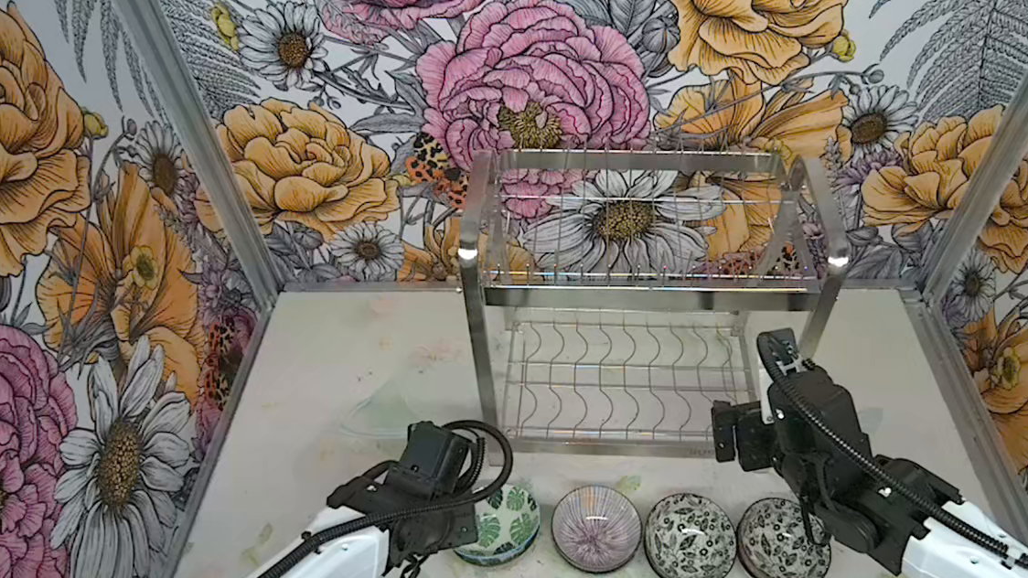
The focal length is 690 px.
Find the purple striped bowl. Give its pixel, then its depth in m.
(595, 529), 0.913 m
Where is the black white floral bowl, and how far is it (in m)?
(690, 540), 0.901 m
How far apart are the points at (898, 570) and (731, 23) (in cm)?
71.5
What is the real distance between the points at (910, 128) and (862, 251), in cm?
25.1
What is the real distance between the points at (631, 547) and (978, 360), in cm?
71.0
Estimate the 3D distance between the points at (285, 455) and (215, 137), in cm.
47.8
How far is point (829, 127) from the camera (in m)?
1.040
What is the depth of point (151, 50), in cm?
89.1
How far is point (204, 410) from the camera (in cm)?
104.9
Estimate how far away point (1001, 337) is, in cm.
109.7
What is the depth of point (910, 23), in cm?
92.8
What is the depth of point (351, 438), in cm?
102.6
